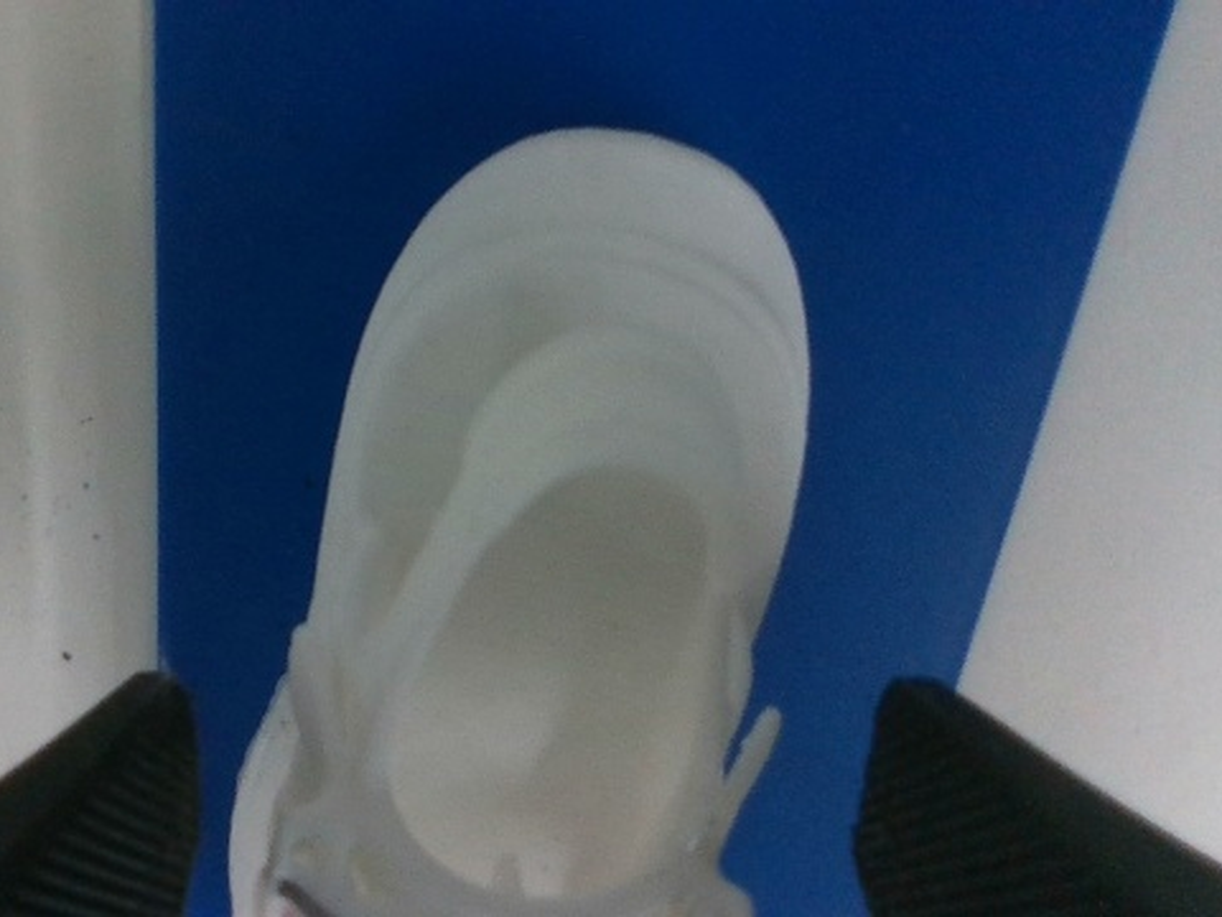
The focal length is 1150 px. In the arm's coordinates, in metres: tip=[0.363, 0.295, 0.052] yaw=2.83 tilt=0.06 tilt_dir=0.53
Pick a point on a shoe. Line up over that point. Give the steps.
Shoe: pixel (540, 513)
Spot straight below the gripper: (516, 672)
Offset right in the picture: about 0.002 m
Offset up in the picture: about 0.020 m
Picture right, in the arm's axes = (cos(yaw), sin(yaw)) = (cos(2.83), sin(2.83)) = (-0.952, 0.307)
Picture up, in the arm's axes = (-sin(yaw), cos(yaw)) = (-0.307, -0.952)
Move = offset right * picture right + offset up * picture up = 0.002 * (-0.952, 0.307) + 0.020 * (-0.307, -0.952) = (-0.008, -0.018) m
Target = tip + move = (0.363, 0.295) + (-0.008, -0.018) = (0.355, 0.277) m
Length of the move = sqrt((-0.008)^2 + (-0.018)^2) = 0.01970 m
Already lined up (within 0.02 m)? 0.01970 < 0.02, so yes
